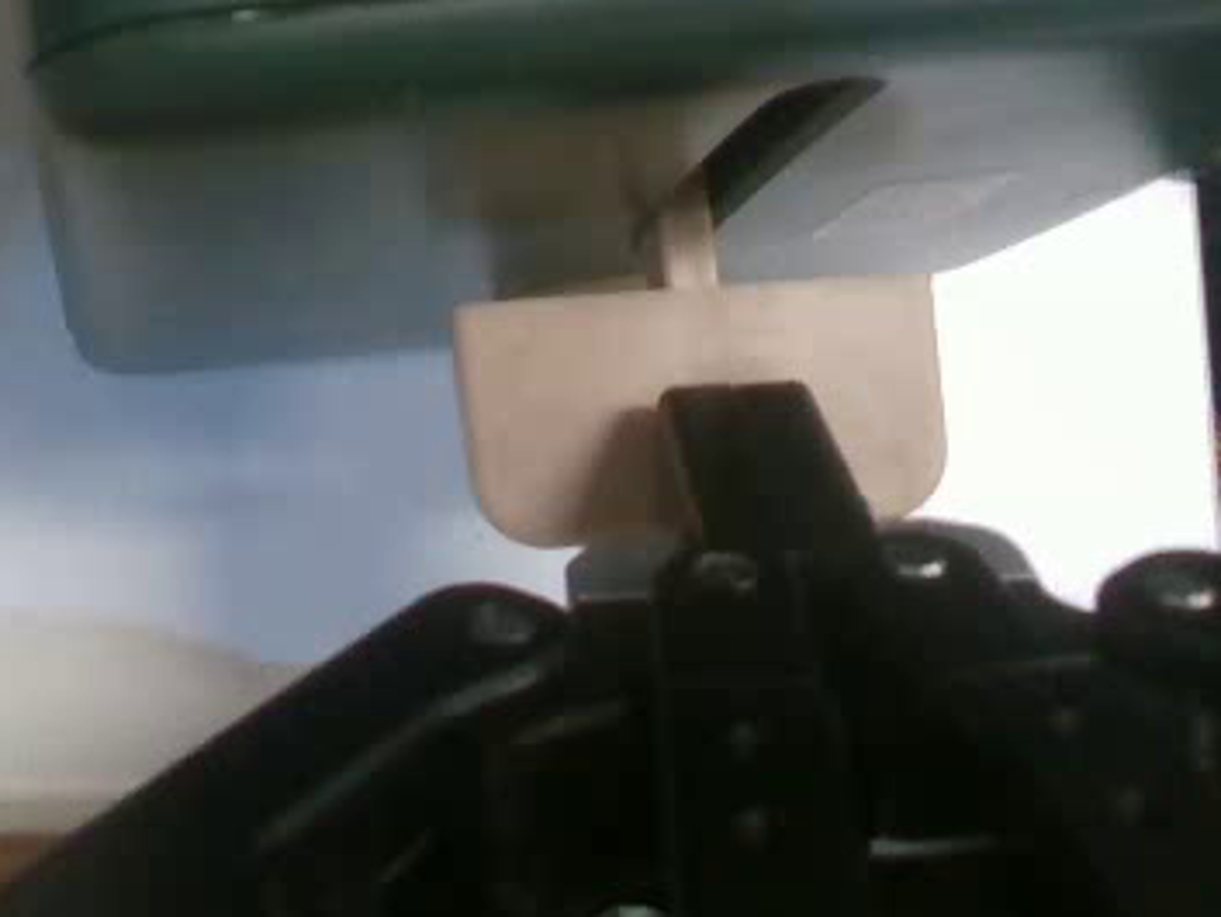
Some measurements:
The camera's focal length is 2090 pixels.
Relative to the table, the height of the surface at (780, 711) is 19 centimeters.
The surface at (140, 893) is 19 centimeters above the table.
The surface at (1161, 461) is 0 centimeters above the table.
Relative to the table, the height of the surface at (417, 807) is 17 centimeters.
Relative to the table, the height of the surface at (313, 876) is 18 centimeters.
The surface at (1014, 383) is 0 centimeters above the table.
